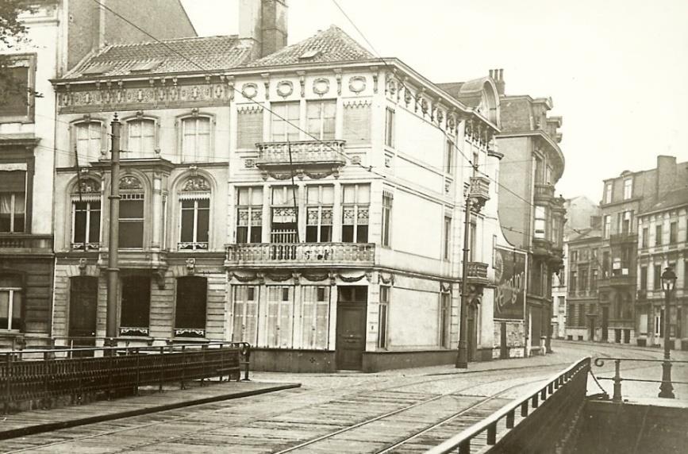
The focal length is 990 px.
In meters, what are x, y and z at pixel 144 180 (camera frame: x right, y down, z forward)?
(-7.34, -1.70, 36.28)

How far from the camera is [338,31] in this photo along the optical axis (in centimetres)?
3644

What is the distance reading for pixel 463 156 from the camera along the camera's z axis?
136ft

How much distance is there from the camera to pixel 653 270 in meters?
64.9

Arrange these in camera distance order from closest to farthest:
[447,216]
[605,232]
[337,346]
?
[337,346], [447,216], [605,232]

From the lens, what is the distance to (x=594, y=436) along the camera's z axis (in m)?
23.0

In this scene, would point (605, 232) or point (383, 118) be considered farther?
point (605, 232)

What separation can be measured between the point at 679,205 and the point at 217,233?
918 inches

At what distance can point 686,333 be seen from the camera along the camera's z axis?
49281 mm

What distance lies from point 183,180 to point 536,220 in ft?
81.8

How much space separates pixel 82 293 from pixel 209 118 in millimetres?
8128

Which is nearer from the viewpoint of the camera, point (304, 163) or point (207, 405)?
point (207, 405)

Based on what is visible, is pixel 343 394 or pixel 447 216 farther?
pixel 447 216

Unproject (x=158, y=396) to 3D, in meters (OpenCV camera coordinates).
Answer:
(-3.89, 3.55, 20.72)

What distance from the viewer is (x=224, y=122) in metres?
36.0

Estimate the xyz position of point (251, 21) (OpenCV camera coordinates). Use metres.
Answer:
(-3.51, -7.76, 37.41)

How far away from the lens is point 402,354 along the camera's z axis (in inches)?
1394

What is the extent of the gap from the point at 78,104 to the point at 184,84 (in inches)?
174

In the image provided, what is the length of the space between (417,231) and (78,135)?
1333 centimetres

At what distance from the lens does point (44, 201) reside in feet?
123

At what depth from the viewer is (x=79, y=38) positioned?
38.9 meters

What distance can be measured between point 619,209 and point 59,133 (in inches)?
1973

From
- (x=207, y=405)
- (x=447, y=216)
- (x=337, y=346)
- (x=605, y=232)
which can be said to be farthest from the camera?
(x=605, y=232)
